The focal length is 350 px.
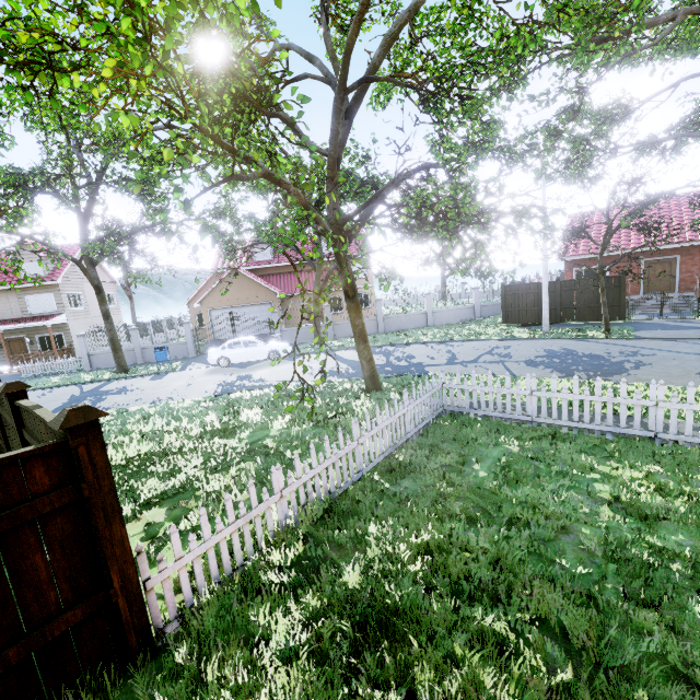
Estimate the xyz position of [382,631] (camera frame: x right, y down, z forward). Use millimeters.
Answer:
(313, 2730, 3393)

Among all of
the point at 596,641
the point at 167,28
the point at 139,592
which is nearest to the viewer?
the point at 596,641

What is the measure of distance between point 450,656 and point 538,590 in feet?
3.44

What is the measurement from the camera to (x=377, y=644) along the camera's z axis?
3123 mm

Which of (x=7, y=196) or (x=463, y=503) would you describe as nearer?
(x=463, y=503)

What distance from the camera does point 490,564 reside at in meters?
4.02

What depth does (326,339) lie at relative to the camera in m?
4.86

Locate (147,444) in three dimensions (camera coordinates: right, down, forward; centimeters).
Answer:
(-488, 227, 841)

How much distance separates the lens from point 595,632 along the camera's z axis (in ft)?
10.1

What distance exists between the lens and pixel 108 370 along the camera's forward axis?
2191cm

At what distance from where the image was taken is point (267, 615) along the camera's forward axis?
3479mm

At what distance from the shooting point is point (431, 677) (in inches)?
108

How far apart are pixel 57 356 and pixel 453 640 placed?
31.7m

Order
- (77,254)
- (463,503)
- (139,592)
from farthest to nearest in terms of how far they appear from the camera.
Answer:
(77,254), (463,503), (139,592)

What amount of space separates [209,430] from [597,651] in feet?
27.4

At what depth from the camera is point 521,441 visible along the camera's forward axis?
6812 millimetres

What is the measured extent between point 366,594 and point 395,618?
35 centimetres

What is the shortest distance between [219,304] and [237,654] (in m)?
27.3

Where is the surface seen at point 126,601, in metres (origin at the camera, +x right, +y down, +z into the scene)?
(-2.04, 2.29, 3.19)

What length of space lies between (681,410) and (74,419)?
10.6 m

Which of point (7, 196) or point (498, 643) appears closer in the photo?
point (498, 643)

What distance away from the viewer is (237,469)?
6.98 meters

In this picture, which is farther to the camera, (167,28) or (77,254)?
(77,254)
